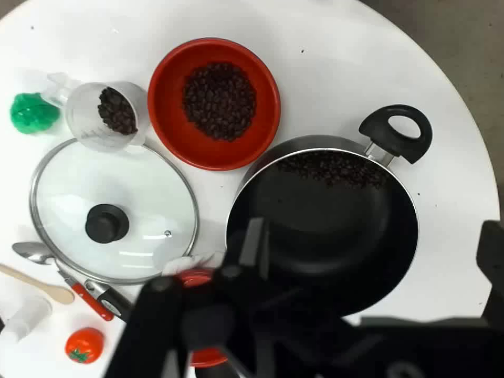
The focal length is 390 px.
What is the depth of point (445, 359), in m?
0.086
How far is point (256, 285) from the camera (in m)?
0.110
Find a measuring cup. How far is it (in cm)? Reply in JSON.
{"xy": [82, 120], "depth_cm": 52.5}
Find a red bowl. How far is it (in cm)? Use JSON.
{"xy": [207, 154], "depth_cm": 47.4}
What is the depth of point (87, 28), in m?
0.486
